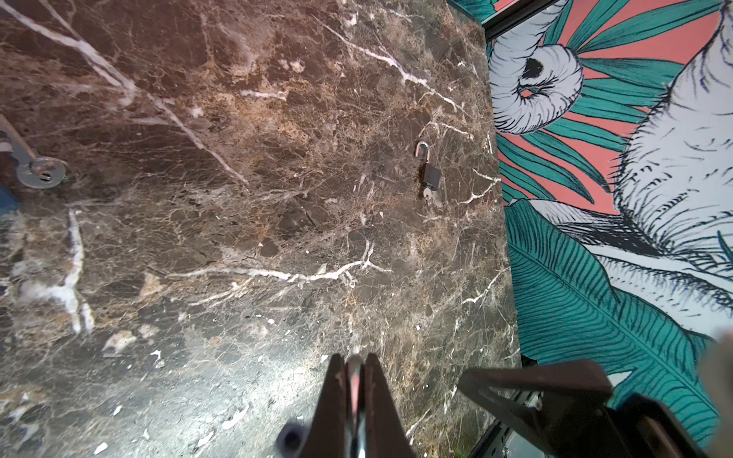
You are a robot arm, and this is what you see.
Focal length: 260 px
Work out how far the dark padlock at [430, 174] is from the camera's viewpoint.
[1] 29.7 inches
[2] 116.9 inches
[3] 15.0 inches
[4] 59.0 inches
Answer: [3]
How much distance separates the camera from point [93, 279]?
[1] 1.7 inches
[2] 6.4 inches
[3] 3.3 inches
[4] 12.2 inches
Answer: [2]
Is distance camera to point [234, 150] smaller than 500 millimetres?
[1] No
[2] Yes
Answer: [2]
